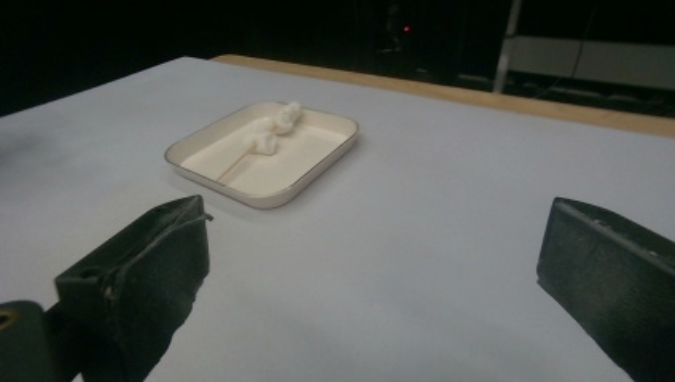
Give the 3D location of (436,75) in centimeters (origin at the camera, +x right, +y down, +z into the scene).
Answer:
(53.2, -61.2, 183.4)

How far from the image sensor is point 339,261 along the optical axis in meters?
0.230

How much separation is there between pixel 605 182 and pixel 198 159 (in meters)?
0.363

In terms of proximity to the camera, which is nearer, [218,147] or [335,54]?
[218,147]

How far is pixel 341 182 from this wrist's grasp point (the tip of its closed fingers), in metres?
0.190

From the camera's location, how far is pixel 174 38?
1.220m

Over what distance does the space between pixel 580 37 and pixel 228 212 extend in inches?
66.27

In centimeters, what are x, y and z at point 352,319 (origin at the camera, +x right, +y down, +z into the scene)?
(0.9, 7.3, 19.5)

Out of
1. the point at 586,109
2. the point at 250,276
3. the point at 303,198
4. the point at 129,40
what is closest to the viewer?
the point at 250,276

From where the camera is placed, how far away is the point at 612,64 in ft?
4.527

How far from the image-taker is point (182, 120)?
16.98 inches

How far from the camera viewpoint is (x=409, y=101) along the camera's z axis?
43.2 cm

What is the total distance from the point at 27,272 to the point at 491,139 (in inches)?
15.69

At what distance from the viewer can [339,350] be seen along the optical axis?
0.181 meters

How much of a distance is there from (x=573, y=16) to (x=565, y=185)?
4.929ft

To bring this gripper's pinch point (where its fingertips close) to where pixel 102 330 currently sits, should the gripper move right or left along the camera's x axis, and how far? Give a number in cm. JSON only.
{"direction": "left", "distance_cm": 4.7}

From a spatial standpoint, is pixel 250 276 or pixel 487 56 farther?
pixel 487 56

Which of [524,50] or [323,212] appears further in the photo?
[524,50]

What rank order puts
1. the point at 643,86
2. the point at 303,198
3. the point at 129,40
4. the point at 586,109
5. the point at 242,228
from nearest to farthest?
1. the point at 242,228
2. the point at 303,198
3. the point at 586,109
4. the point at 129,40
5. the point at 643,86

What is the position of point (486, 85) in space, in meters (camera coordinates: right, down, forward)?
(0.737, -0.521, 1.701)

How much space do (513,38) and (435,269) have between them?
5.358 ft

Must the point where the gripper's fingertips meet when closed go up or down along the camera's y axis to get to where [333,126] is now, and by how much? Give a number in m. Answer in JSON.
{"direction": "up", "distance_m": 0.075}

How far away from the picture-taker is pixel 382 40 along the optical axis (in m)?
1.769

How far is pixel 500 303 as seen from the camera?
0.197 meters

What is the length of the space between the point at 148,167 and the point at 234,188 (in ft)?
0.354

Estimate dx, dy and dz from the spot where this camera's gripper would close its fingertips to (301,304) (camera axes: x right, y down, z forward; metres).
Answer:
(-0.030, 0.061, 0.093)

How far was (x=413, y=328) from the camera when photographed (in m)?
0.188
